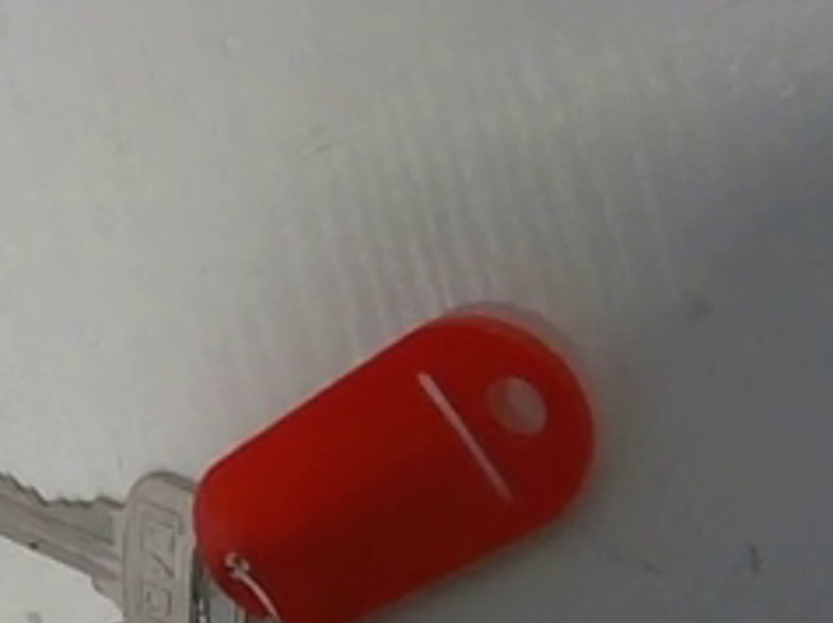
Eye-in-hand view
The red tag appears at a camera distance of 12.6 centimeters.
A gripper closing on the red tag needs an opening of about 2.1 centimeters.
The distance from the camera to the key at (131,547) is 16.5 centimeters.
